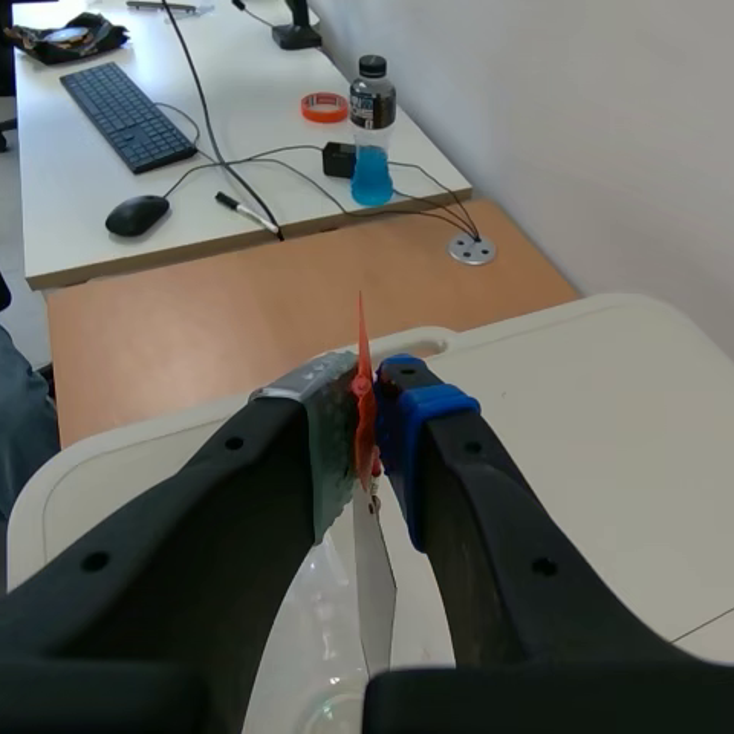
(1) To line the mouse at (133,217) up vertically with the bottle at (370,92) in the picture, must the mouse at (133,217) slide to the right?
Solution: Yes.
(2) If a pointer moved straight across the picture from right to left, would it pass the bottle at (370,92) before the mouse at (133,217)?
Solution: Yes.
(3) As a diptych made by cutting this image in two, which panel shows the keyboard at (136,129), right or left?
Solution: Left.
